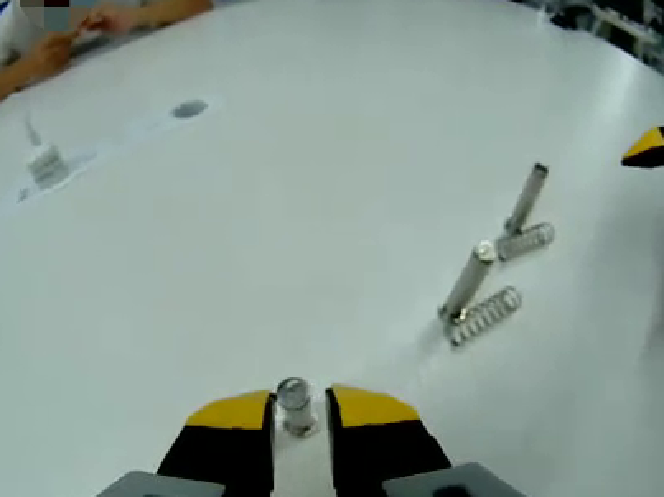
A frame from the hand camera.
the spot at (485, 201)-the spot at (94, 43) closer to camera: spot at (485, 201)
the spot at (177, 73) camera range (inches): 16.8
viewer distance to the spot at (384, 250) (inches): 8.8
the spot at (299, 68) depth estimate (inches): 16.4
